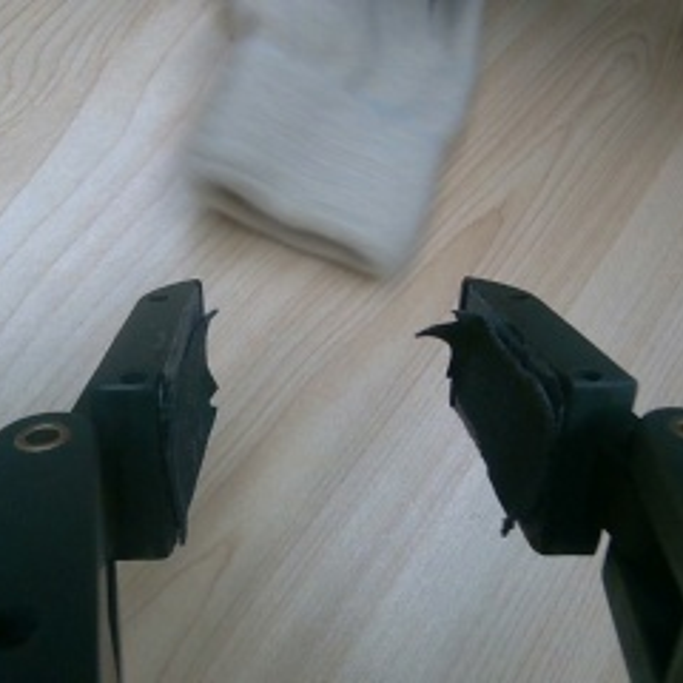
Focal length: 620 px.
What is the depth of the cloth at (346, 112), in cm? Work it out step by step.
Actual size ~ 8.3 cm
Edges: (223, 72), (448, 145)
Size in pixels = sqrt((448 - 223)**2 + (145 - 72)**2) = 237 px
Distance from the camera = focal length * actual size / size in pixels = 620 * 8.3 / 237 = 21.7 cm
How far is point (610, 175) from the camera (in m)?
0.23
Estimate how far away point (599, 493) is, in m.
0.08
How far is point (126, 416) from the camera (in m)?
0.08
